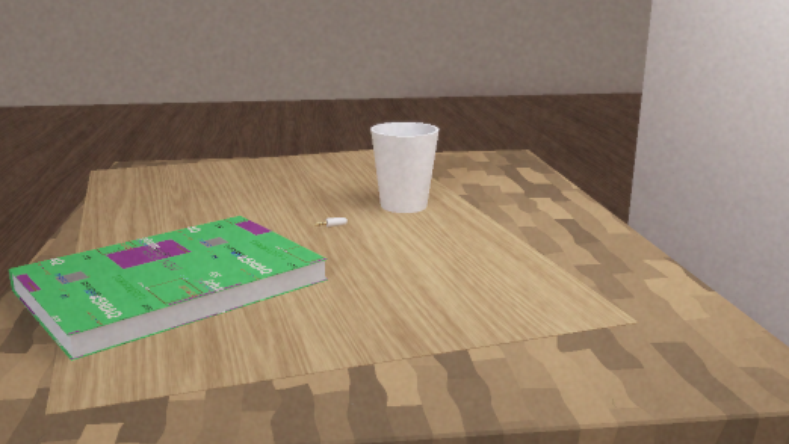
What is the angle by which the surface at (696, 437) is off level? 90°
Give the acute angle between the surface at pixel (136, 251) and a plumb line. 90°
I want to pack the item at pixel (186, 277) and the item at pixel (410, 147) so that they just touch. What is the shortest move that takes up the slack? 16.9 cm
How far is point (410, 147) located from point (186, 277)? 30.9 cm
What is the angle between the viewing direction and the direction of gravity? 71°
